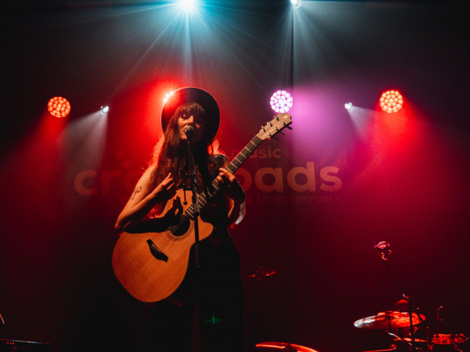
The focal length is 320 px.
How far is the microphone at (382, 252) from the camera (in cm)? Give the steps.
Edges: (376, 244), (387, 260)
True span across the view ~ 25.8 cm
Span in pixels = sqrt((387 - 376)**2 + (260 - 244)**2) = 19 px
Depth = focal length * true span / span in pixels = 320 * 25.8 / 19 = 434.5 cm
